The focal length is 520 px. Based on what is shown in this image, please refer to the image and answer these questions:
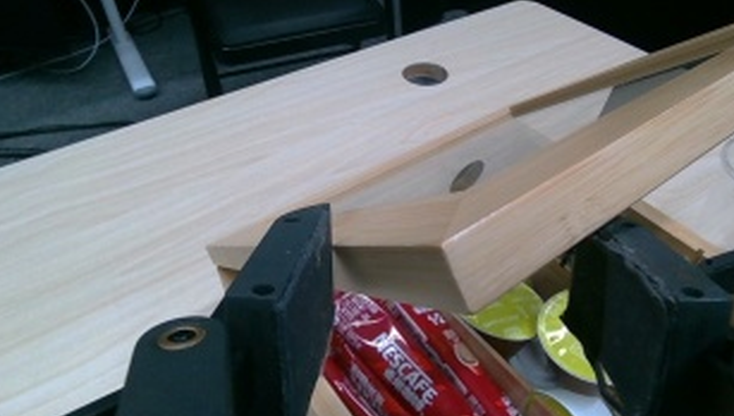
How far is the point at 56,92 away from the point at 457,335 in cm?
194.5

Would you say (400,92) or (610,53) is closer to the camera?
(400,92)

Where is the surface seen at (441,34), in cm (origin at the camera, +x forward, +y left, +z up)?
(63.8, -9.2, 21.3)

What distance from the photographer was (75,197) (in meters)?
0.435

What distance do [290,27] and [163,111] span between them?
29.61 inches

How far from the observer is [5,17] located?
1594 mm

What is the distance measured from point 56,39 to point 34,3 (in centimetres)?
11.9

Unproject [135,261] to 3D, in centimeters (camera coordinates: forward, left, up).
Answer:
(38.2, 16.3, -3.9)

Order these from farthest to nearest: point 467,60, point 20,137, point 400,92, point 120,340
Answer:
point 20,137
point 467,60
point 400,92
point 120,340

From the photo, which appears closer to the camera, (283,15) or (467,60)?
(467,60)

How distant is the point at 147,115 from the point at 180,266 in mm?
1472

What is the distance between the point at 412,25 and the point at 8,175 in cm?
152.9

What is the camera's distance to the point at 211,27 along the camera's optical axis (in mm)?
1158

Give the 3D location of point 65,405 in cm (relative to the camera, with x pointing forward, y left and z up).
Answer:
(30.4, 16.9, -11.2)

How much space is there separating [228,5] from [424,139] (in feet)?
2.950

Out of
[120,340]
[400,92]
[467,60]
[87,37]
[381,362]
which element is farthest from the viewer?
[87,37]

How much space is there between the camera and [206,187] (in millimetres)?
439

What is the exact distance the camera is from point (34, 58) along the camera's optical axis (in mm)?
1927

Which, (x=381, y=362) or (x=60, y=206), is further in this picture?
(x=60, y=206)

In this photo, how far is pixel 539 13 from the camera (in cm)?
67.9

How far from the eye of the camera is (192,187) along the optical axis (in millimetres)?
440

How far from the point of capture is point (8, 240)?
15.84 inches

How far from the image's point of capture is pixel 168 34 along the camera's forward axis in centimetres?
211.0
